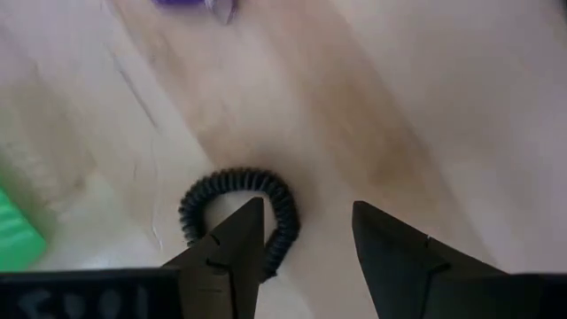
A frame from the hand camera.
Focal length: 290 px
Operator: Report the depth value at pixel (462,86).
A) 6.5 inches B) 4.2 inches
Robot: B
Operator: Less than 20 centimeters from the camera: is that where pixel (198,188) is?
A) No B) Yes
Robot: B
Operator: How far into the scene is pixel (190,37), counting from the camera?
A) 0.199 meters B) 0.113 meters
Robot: B
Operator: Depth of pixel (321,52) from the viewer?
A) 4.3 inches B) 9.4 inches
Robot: A
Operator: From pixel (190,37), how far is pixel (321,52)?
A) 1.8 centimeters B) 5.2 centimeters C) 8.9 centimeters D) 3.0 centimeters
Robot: B
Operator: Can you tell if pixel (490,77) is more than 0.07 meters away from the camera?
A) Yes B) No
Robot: A
